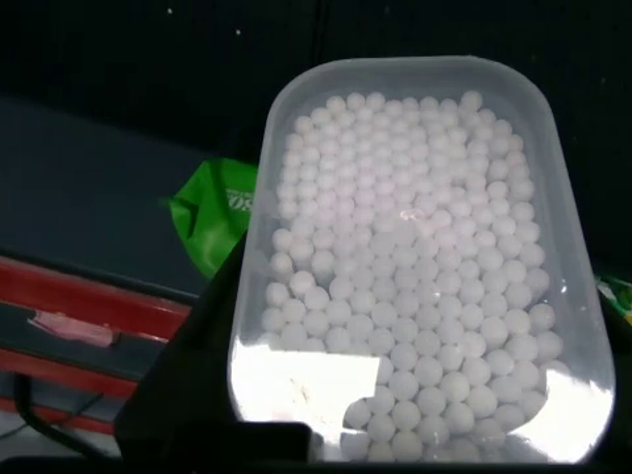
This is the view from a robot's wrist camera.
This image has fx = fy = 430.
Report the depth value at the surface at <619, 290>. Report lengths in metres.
0.326 metres

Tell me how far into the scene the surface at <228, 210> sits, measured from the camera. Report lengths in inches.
9.8 inches

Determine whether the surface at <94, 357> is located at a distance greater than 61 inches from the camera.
nope

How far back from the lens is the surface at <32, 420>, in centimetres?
107.4 centimetres

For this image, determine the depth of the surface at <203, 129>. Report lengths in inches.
16.4 inches

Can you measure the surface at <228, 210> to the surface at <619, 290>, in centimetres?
30.8 centimetres

